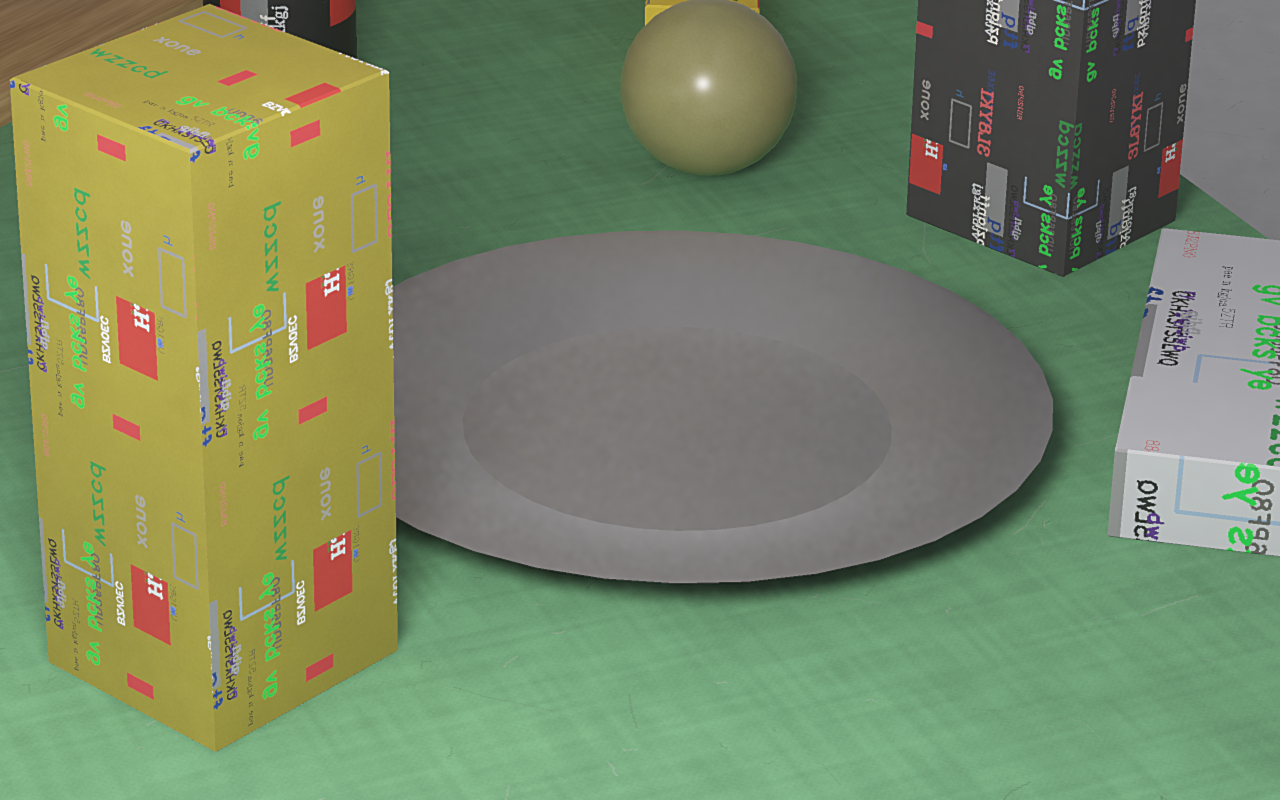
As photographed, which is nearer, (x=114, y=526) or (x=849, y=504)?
(x=114, y=526)

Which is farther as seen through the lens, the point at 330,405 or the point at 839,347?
the point at 839,347

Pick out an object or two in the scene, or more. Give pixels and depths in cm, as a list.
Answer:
- box (211, 366): 100.8 cm

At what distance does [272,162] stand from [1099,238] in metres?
0.441

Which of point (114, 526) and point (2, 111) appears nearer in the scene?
point (114, 526)

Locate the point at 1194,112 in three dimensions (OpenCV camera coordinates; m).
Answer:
(0.480, -0.249, 3.239)

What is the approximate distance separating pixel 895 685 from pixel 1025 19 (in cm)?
31.2

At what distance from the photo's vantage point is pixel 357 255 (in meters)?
1.039

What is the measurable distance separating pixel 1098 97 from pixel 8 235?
39.7 cm

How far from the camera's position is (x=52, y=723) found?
3.527 ft

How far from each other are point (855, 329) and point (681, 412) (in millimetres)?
80

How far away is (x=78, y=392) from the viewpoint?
104.5cm

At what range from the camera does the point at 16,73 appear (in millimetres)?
1458

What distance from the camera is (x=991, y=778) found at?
105.8 cm

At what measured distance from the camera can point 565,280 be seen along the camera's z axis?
130.9 cm

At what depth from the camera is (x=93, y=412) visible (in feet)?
3.424

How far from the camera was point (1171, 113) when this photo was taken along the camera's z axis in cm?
136.0

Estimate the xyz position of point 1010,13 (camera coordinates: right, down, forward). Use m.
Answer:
(0.131, -0.136, 1.319)
